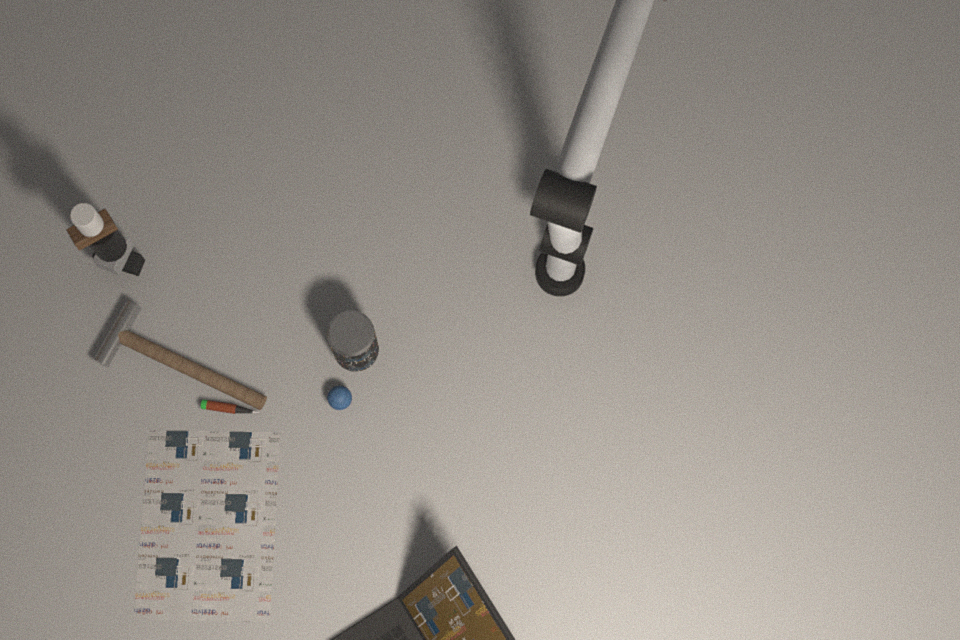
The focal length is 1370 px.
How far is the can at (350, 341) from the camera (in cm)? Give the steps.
Physical size ≈ 7.1 cm
Endpoints: (331, 348), (375, 333)
Size in the image = √((375 − 331)² + (348 − 333)²) = 46 px
Distance from the camera = focal length × physical size / size in the image = 1370 × 7.1 / 46 = 211.5 cm
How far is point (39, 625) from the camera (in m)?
2.10
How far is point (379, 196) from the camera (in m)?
2.30
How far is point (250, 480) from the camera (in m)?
2.17
